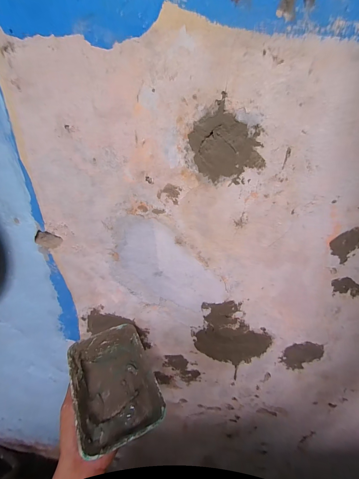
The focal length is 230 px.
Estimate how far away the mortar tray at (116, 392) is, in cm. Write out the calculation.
Edge pixels: (88, 337), (128, 443)
True span ≈ 17.7 cm
Span in pixels = √((128 - 88)² + (443 - 337)²) = 113 px
Depth = focal length · true span / span in pixels = 230 · 17.7 / 113 = 36.0 cm
